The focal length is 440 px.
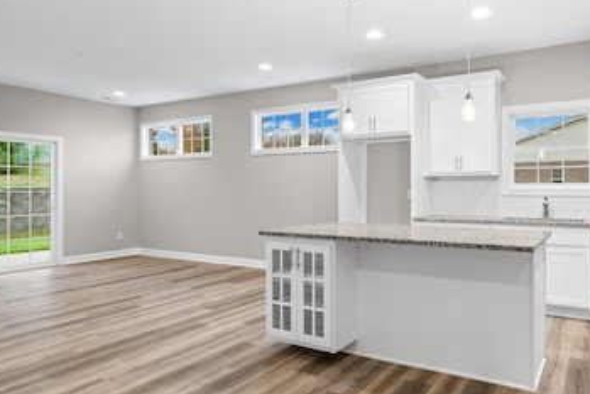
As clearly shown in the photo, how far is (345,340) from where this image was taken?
3.20 meters

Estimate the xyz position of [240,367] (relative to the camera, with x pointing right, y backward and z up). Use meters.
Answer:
(-0.35, -3.21, -1.20)

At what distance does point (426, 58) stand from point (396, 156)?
48.7 inches

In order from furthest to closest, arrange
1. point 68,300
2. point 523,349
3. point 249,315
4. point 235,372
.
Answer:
point 68,300 > point 249,315 > point 235,372 > point 523,349

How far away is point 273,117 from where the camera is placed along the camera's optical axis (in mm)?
7019

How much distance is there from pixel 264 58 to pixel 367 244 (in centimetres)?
313

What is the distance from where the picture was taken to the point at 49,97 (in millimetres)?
7800

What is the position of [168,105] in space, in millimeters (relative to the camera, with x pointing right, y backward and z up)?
(-2184, -8375, 1651)

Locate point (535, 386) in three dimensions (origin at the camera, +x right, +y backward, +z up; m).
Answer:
(1.51, -2.54, -1.19)

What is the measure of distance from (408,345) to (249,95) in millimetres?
5171

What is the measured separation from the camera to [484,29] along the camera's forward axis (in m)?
4.05

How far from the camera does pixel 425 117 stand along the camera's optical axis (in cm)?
490

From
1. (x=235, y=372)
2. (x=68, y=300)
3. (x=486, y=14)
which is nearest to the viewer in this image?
(x=235, y=372)

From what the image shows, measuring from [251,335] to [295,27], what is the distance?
293 centimetres

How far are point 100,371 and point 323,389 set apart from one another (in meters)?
1.59

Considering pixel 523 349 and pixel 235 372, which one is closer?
pixel 523 349

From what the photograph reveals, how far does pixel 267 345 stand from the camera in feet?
11.8

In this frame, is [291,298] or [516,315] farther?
[291,298]

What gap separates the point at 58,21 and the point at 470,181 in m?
4.52

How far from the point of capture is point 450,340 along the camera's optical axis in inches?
113

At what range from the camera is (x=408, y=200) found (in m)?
5.19

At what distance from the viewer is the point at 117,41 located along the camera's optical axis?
508cm

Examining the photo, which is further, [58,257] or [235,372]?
[58,257]
